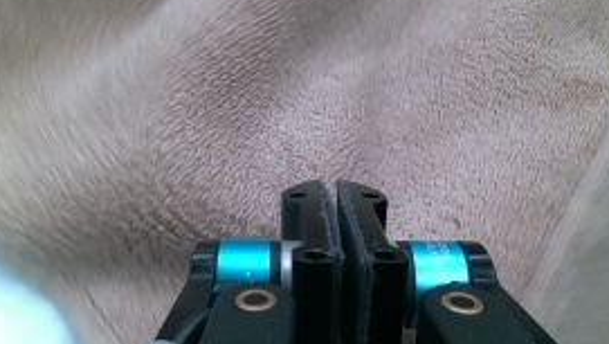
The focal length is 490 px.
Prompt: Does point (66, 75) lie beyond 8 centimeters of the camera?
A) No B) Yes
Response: B

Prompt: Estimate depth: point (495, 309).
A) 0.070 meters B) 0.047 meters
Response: A

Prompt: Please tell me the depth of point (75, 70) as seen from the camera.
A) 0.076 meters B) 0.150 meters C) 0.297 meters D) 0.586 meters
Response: B

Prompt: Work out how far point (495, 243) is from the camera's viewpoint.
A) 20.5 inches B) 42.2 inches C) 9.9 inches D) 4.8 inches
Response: D

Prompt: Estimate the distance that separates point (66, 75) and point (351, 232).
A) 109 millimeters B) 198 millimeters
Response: A

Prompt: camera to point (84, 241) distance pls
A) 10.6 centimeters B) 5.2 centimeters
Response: A

